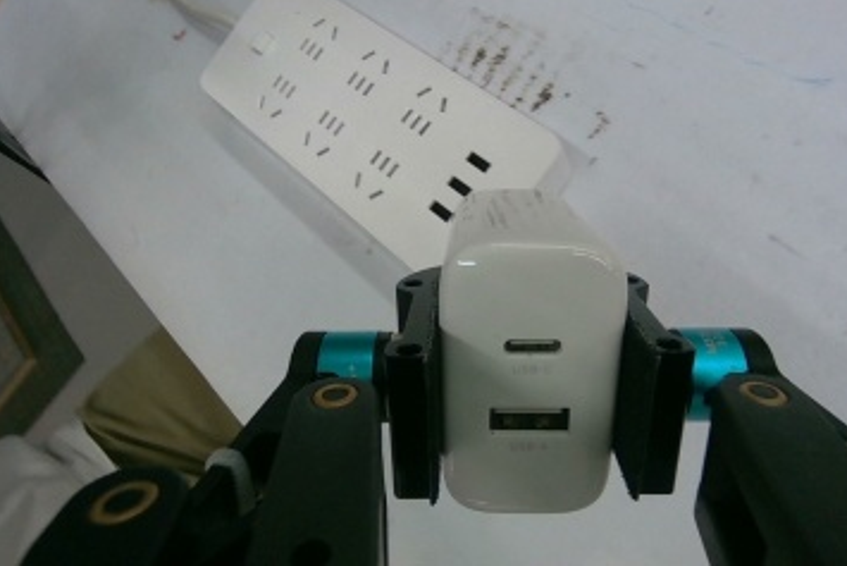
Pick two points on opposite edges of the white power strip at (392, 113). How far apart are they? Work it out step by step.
Real span ≈ 8.3 cm
Opposite edges: (334, 199), (430, 60)
Apparent span = √((430 − 334)² + (199 − 60)²) = 169 px
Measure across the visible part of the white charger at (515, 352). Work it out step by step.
Real span ≈ 2.9 cm
Opposite edges: (444, 352), (619, 352)
Apparent span = 619 − 444 = 175 px
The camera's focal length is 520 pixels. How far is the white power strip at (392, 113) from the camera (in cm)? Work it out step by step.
Distance from the camera = focal length × real span ÷ apparent span = 520 × 8.3 ÷ 169 = 25.5 cm
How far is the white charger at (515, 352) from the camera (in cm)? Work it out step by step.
Distance from the camera = focal length × real span ÷ apparent span = 520 × 2.9 ÷ 175 = 8.6 cm
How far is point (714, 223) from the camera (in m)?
0.223
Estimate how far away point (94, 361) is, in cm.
135.9
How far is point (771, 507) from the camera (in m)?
0.054
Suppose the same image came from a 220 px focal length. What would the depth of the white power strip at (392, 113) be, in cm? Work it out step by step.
Distance from the camera = focal length × real span ÷ apparent span = 220 × 8.3 ÷ 169 = 10.8 cm
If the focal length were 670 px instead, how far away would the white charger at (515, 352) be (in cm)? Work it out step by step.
Distance from the camera = focal length × real span ÷ apparent span = 670 × 2.9 ÷ 175 = 11.1 cm
